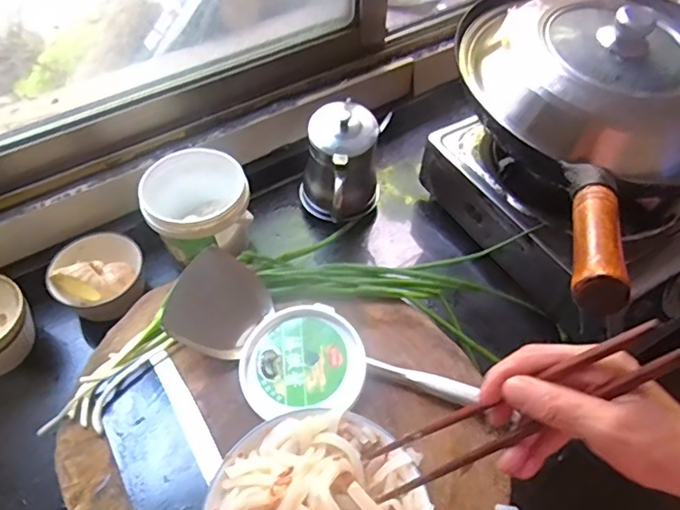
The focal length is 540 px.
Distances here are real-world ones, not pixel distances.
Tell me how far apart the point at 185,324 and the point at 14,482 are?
250 millimetres

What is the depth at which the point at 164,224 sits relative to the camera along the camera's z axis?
2.029 ft

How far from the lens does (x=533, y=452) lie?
1.178ft

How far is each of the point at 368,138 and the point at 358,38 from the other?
0.201 m

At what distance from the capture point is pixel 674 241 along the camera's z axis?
0.711 m

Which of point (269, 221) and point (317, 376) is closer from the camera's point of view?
point (317, 376)

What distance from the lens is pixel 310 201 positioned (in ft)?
2.477

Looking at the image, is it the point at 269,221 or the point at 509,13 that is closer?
the point at 509,13

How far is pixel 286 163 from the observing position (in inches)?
31.90

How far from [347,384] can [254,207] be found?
0.355m

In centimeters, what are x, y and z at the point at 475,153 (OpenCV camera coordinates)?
(18.0, -13.5, 71.3)

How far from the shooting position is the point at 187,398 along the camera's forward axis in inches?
21.05

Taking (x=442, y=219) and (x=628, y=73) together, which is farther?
(x=442, y=219)

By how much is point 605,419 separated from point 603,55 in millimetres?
428

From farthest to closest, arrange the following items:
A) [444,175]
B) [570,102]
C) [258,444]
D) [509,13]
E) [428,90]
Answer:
1. [428,90]
2. [444,175]
3. [509,13]
4. [570,102]
5. [258,444]

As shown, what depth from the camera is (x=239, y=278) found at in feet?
1.940

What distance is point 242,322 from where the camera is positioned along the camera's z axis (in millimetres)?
580

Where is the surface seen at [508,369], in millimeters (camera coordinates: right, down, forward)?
(107, 73, 343)

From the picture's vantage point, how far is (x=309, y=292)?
591 mm

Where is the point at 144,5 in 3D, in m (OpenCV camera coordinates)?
(-0.325, -0.416, 0.895)

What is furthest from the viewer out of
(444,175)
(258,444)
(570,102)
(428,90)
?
(428,90)

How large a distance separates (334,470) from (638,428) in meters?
0.241

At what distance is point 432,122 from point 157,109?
0.429 m
